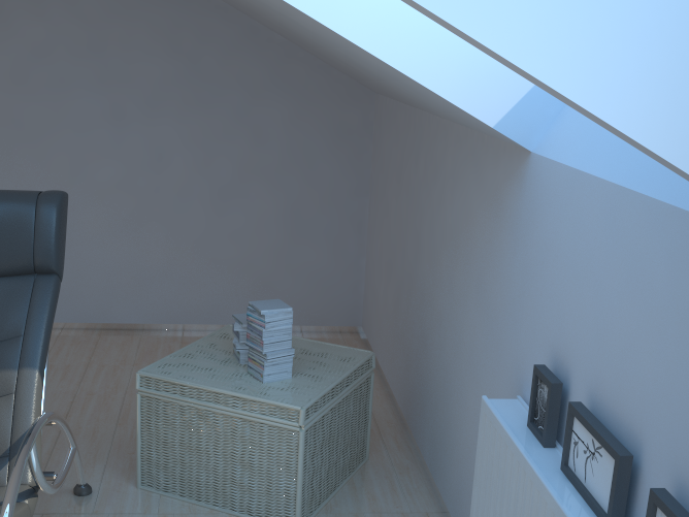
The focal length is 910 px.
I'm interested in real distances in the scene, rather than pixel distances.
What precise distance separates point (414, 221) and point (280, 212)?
147 cm

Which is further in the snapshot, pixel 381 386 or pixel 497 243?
pixel 381 386

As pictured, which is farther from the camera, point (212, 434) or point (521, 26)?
point (212, 434)

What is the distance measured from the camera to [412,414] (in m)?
4.28

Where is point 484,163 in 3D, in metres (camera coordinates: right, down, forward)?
(0.48, -0.33, 3.21)

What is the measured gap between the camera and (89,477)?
3739mm

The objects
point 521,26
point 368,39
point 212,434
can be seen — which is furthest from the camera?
point 212,434

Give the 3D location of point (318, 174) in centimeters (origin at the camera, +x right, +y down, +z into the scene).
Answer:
(-16, -51, 559)

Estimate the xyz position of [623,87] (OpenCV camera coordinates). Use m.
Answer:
(0.38, -0.23, 1.29)

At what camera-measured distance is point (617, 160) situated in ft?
7.25

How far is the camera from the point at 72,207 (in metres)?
5.45

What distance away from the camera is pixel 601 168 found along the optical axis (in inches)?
88.9

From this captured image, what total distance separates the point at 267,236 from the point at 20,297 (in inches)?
105

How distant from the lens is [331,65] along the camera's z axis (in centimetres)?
531

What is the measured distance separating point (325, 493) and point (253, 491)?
324mm

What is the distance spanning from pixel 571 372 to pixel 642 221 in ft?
1.71

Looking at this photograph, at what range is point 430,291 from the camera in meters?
3.97

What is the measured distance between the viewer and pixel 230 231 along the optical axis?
560 cm

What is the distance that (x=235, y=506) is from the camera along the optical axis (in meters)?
3.50

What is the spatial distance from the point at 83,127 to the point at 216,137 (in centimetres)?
78

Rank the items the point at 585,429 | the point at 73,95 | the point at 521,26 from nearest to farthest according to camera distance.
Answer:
the point at 521,26, the point at 585,429, the point at 73,95

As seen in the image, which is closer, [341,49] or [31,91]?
[341,49]

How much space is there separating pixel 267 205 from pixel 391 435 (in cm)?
186
